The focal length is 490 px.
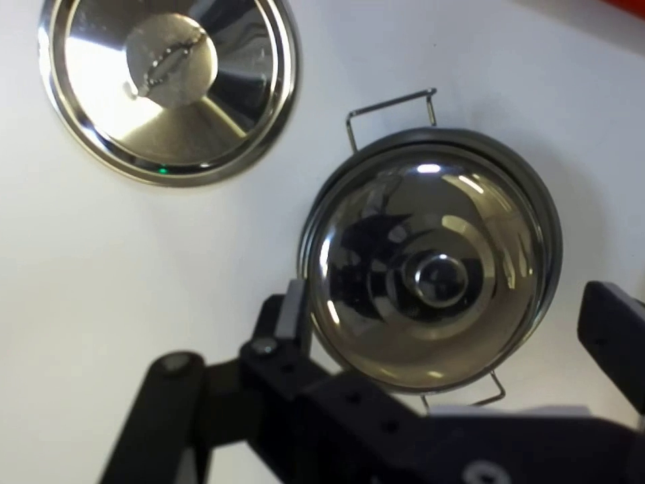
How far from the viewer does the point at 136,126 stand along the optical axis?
0.688ft

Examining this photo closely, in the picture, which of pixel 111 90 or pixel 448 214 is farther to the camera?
pixel 111 90

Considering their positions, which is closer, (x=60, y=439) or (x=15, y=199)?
(x=15, y=199)

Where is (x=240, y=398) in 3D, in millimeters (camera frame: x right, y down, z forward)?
(-18, 36, 114)

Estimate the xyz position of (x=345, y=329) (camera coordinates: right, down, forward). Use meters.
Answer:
(0.008, 0.032, 0.179)

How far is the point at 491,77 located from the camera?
204 mm

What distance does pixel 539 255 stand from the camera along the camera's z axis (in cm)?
16.9

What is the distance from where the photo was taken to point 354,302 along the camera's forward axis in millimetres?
177

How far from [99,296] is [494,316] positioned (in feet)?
0.564

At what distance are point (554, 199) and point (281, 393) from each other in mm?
166

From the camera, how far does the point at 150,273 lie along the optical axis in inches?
8.94

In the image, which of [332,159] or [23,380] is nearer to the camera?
[332,159]

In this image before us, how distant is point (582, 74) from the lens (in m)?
0.203

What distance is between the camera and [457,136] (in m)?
0.170

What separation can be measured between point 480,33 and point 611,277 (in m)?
0.124

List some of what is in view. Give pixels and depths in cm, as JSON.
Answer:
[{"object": "lid", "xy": [426, 268], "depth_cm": 16.6}]

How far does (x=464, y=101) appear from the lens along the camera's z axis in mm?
206
